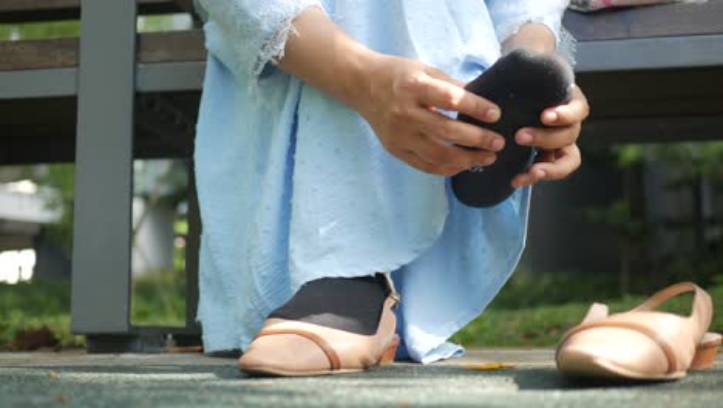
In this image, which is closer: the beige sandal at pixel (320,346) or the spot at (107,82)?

beige sandal at pixel (320,346)

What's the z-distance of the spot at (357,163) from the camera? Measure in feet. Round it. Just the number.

6

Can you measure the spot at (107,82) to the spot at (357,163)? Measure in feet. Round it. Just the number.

2

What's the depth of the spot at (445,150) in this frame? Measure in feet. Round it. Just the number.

6

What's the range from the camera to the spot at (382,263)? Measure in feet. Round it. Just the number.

6

